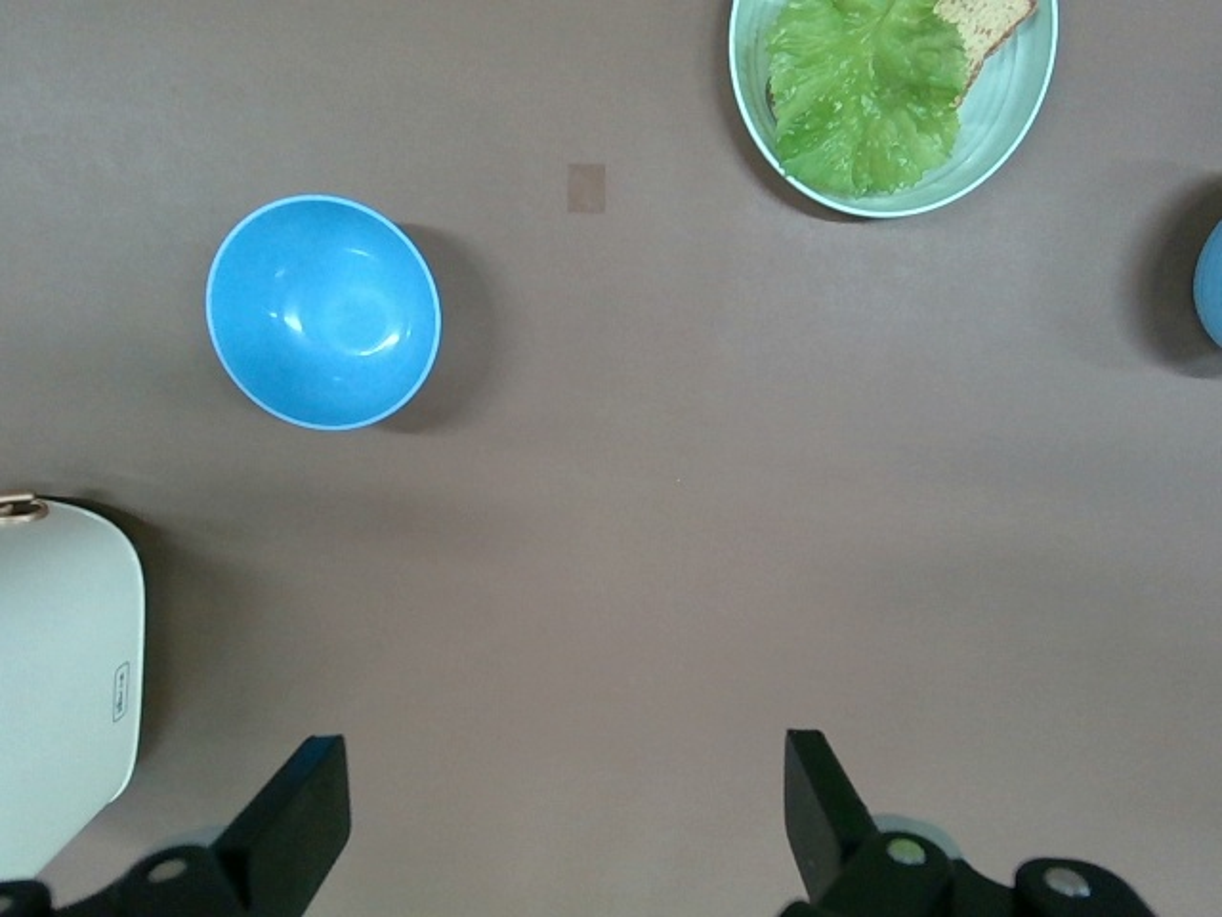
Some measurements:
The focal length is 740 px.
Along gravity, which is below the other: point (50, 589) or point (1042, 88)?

Point (1042, 88)

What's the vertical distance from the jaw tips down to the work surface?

0.353 m

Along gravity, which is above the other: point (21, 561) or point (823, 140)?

Point (21, 561)

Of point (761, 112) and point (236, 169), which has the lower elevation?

Point (236, 169)

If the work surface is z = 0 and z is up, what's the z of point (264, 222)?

0.047 m

